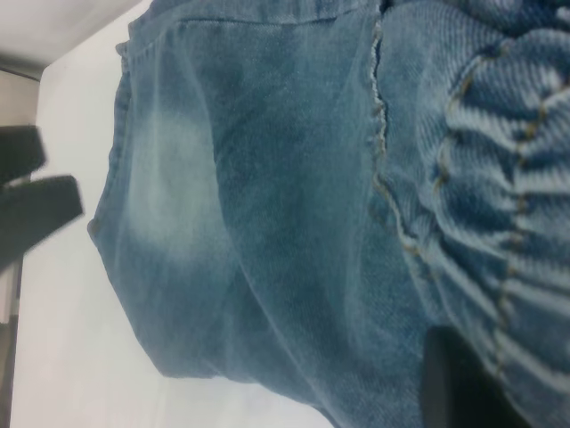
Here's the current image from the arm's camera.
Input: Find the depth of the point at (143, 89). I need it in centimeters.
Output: around 35.8 centimeters
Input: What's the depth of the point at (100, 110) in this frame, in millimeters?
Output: around 565 millimeters
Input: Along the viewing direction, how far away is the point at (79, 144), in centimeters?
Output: around 62.3 centimeters
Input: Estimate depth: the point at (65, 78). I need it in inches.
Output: around 27.0 inches
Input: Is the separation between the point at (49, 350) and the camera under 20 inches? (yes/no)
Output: no
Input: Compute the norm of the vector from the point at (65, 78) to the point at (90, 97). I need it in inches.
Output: around 4.7 inches
